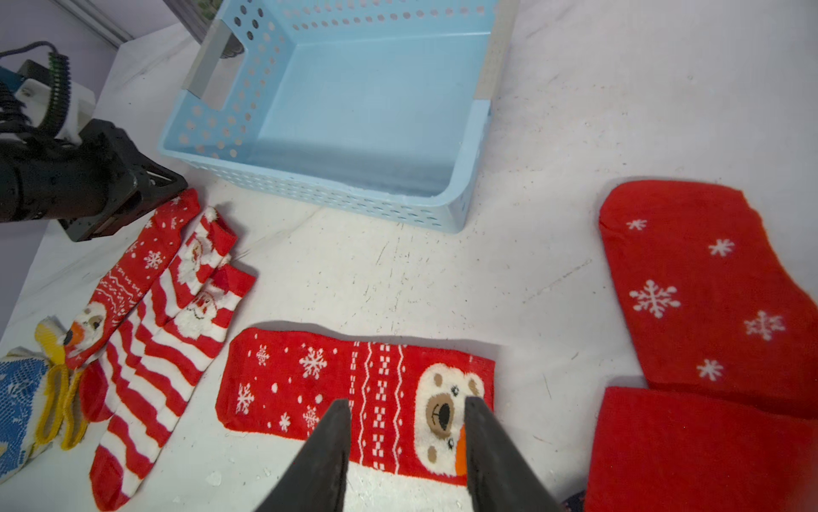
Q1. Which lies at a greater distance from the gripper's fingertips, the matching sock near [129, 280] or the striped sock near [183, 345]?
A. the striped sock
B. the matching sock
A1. B

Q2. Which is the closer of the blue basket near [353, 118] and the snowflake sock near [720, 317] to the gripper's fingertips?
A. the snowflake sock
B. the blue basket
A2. A

